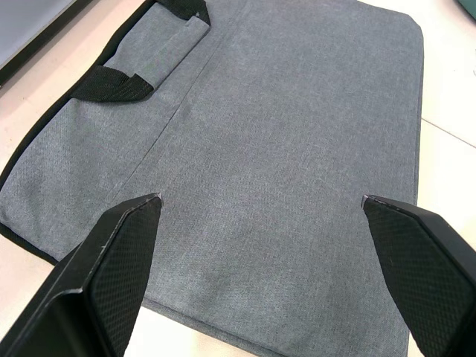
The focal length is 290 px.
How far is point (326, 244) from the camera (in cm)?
19.3
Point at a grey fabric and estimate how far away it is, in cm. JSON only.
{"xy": [286, 118], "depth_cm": 23.7}
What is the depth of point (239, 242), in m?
0.188
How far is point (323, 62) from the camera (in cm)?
27.8
